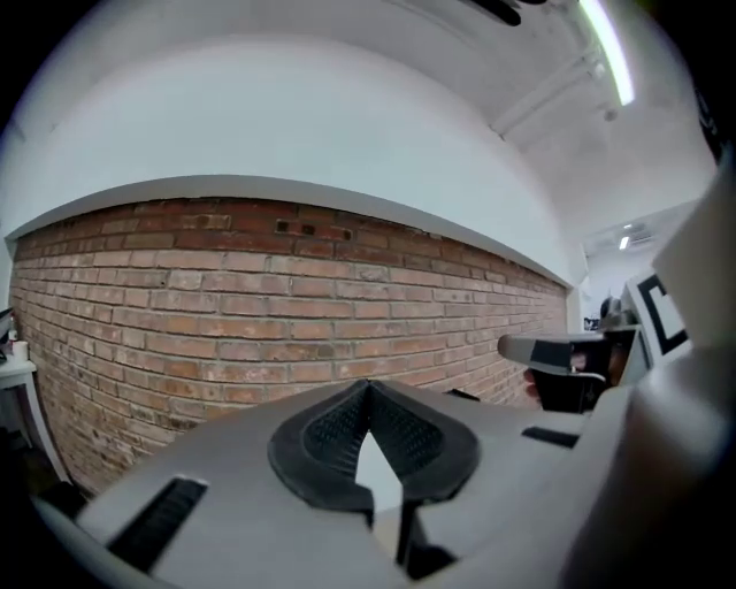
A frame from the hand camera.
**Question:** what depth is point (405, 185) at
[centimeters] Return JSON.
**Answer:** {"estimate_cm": 46.0}

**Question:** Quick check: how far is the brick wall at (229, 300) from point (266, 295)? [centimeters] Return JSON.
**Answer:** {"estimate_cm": 10.1}

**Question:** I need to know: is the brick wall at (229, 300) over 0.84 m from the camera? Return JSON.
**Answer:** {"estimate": false}

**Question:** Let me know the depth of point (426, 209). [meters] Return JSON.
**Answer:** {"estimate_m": 0.480}

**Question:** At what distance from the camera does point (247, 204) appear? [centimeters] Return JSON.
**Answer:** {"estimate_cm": 42.9}

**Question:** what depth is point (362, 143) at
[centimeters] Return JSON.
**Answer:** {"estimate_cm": 42.4}

